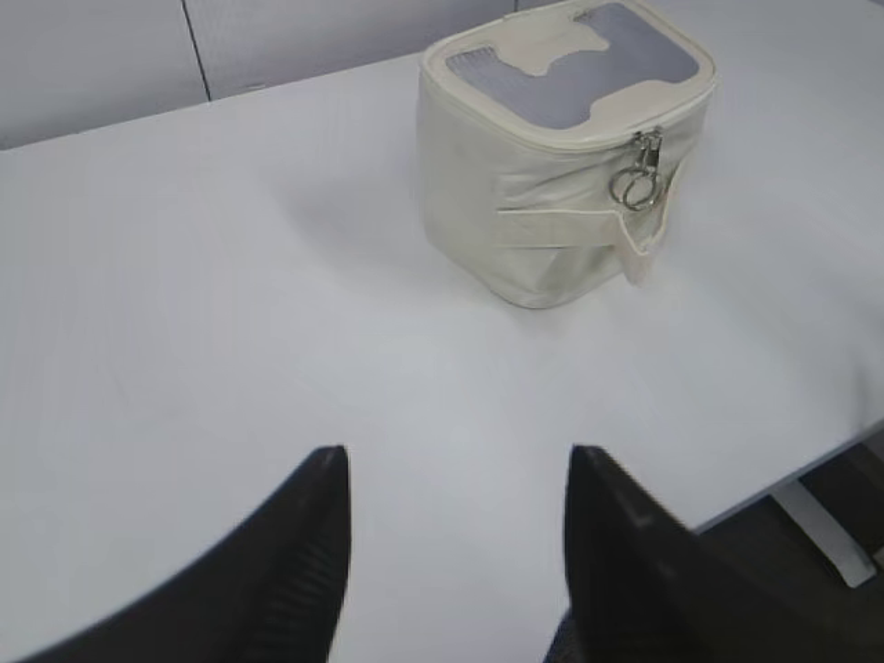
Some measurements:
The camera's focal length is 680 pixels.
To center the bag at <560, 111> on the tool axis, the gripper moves three inches to the right and one inch up.
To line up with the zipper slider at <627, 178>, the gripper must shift right.
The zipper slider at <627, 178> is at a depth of seventeen inches.
